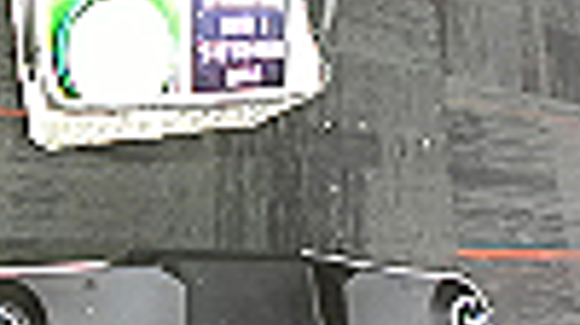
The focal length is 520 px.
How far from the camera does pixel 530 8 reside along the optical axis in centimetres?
141.8

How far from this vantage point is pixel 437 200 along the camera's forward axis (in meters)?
1.111

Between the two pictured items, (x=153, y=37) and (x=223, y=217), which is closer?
(x=153, y=37)

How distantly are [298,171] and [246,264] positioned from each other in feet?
1.174

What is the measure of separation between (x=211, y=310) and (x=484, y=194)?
81.0 cm

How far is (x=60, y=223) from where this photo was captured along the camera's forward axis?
684mm

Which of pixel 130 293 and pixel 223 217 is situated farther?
pixel 223 217

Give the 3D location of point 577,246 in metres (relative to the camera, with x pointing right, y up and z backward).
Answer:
(0.666, -0.196, -1.339)

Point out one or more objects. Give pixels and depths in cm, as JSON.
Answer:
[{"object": "basket", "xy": [171, 14], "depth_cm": 68.3}, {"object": "dark blue printed packet", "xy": [240, 8], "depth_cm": 72.1}]

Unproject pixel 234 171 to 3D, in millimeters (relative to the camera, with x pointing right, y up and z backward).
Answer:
(-92, -14, -858)

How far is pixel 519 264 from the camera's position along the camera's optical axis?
3.972ft

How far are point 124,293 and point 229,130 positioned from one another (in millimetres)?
442

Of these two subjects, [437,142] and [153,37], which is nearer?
[153,37]

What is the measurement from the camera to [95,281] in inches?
17.63

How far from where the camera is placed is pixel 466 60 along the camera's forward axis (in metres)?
1.239

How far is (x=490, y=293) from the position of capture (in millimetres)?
1142

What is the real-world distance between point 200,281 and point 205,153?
1.029ft

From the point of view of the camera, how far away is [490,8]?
132.4 cm
